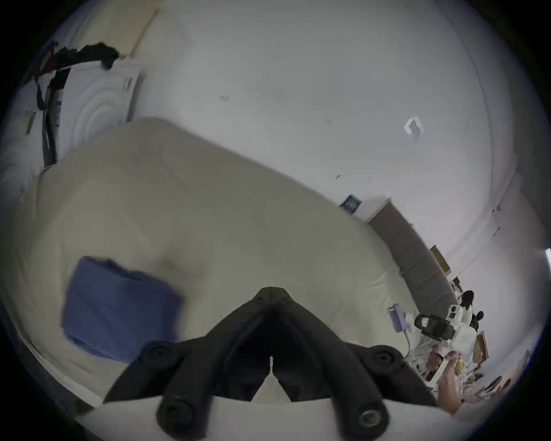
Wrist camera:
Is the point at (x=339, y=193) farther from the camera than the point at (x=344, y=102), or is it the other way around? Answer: point at (x=339, y=193)
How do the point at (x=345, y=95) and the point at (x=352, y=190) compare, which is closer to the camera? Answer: point at (x=345, y=95)
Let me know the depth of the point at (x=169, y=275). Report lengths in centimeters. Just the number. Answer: 27.5
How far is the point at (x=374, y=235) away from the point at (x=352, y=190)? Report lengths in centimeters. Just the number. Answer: 43.0
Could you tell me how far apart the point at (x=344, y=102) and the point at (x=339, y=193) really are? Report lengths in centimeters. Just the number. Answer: 71.8
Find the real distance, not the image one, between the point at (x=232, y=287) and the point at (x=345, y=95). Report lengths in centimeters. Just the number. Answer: 118.8
